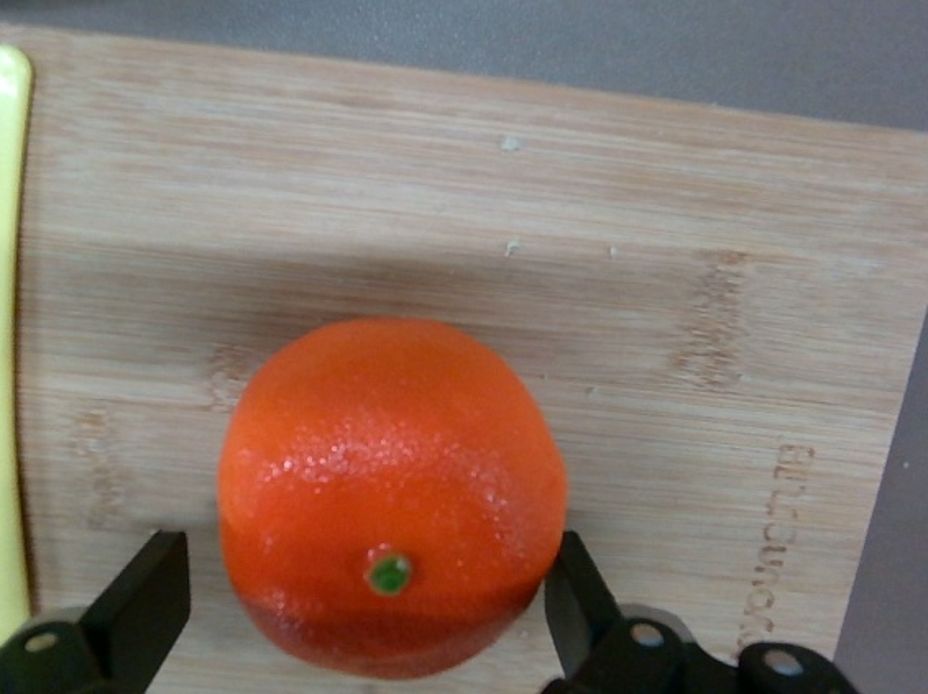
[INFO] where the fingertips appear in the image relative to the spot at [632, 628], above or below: above
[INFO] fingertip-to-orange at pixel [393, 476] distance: 6 centimeters
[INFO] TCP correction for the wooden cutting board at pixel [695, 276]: right: 8 centimeters and up: 7 centimeters
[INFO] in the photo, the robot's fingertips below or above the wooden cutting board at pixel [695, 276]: below
